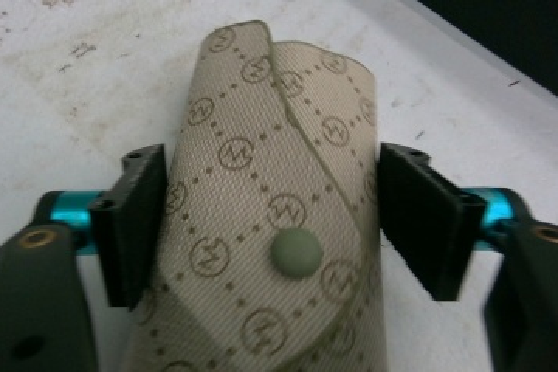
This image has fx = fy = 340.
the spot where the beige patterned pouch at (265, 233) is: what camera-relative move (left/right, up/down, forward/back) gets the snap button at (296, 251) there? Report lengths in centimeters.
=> 0.6 centimetres left, then 0.3 centimetres up, then 0.3 centimetres forward
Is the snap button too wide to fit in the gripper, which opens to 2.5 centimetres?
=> no
